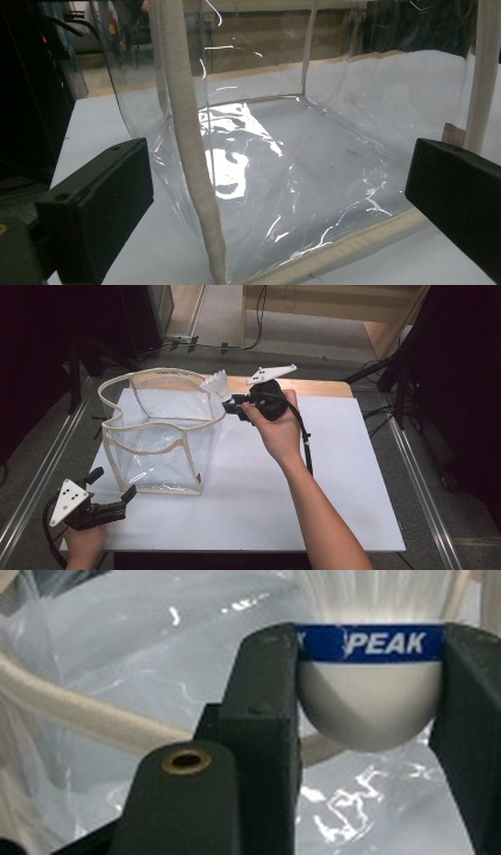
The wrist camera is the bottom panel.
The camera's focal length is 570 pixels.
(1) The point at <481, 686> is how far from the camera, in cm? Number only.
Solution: 8.1
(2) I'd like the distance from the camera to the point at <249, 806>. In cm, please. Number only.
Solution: 8.1
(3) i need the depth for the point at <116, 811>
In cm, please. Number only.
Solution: 35.3
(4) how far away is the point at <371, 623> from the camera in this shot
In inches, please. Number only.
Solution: 3.7
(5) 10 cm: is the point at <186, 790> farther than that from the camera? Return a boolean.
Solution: False
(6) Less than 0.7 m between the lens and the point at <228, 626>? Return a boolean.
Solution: True
